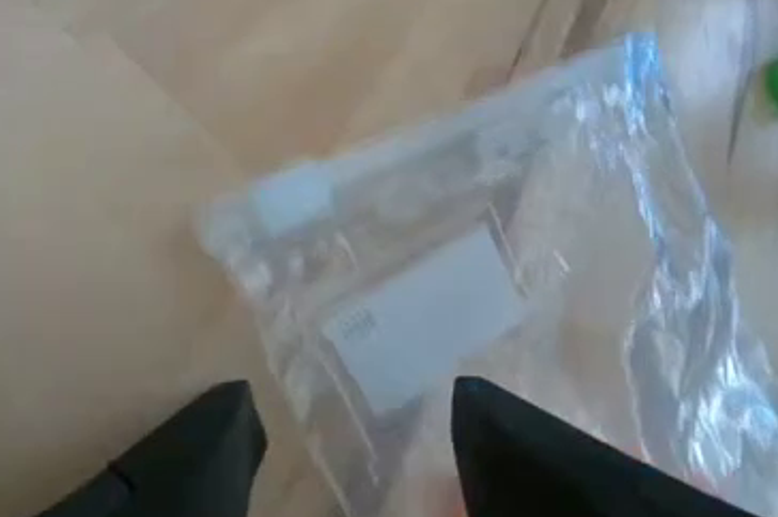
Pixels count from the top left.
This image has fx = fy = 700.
(1) I need the approach-axis distance from the fingertips to the white label at pixel (445,308). Measure in meters.
Solution: 0.024 m
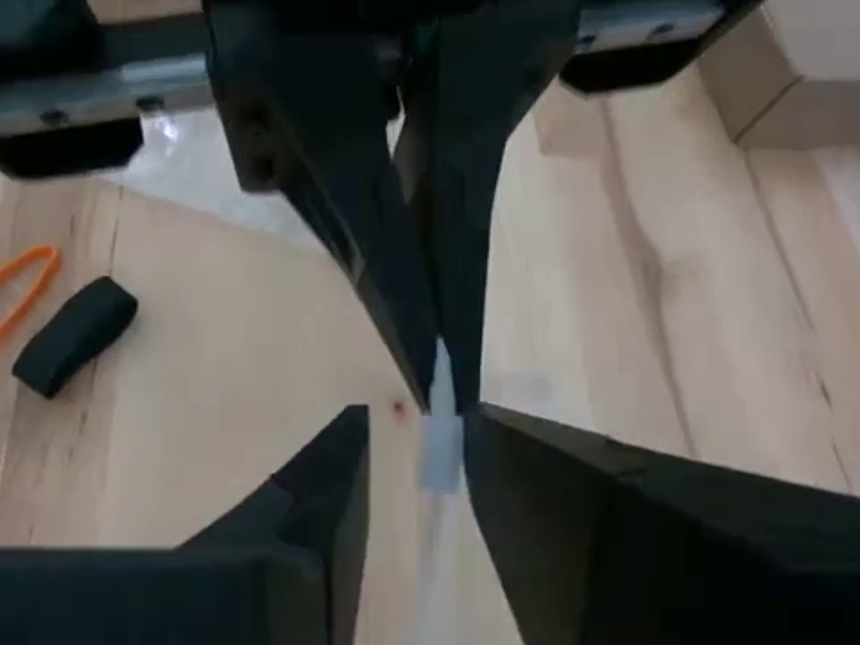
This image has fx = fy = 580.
(2) I need the approach-axis distance from the fingertips to the small cardboard box at pixel (817,70). Measure in meters.
Solution: 0.242 m
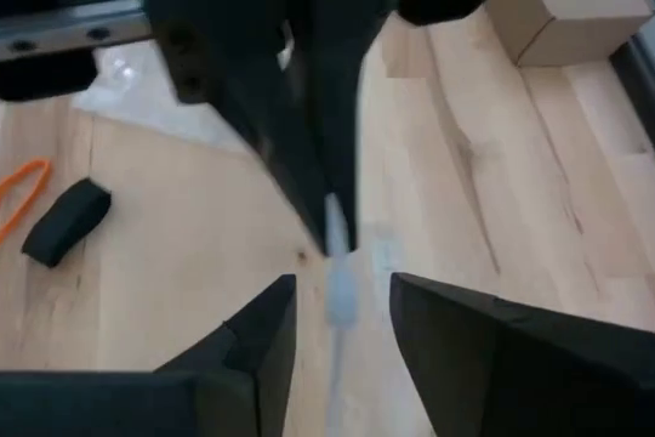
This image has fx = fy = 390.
(3) I need the approach-axis distance from the fingertips to the small cardboard box at pixel (556,32). Measure in meters.
Solution: 0.263 m
